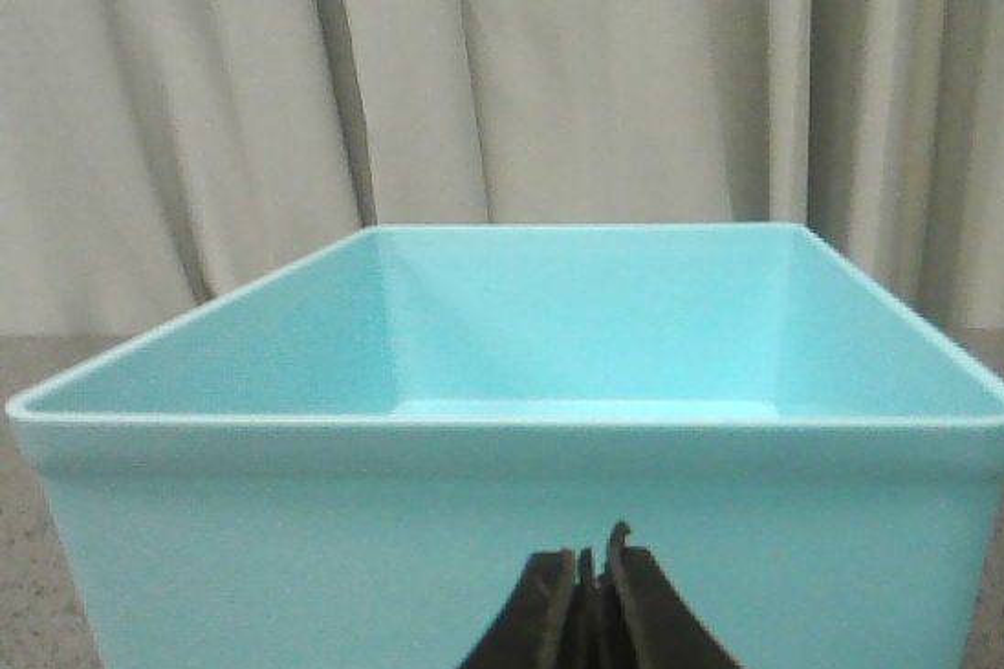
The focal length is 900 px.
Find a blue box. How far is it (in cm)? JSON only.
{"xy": [306, 481], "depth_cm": 20.8}
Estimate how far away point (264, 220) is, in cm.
66.7
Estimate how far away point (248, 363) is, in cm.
34.5
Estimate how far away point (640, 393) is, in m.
0.52
